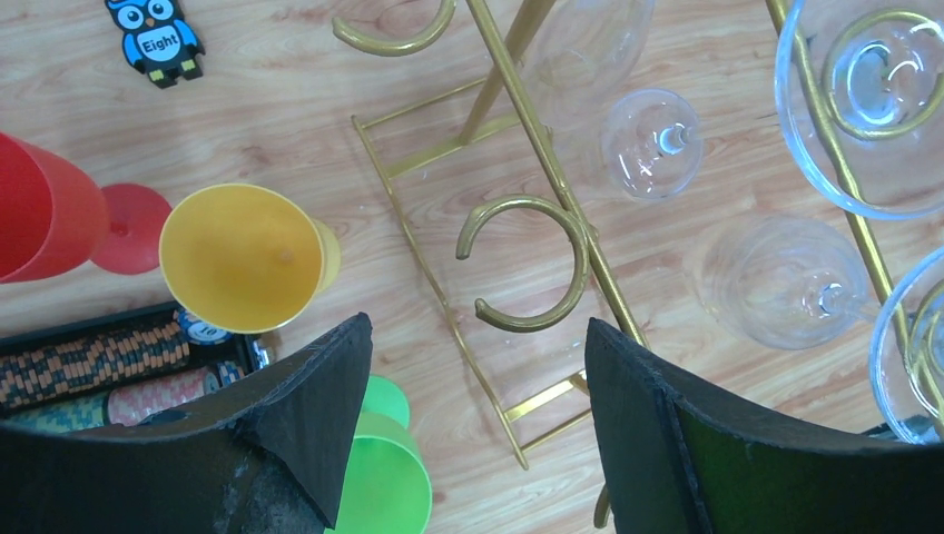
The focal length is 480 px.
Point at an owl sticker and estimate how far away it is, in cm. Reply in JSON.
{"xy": [161, 45], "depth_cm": 37.9}
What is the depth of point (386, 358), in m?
0.440
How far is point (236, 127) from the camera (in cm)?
40.9
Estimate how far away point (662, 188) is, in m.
0.476
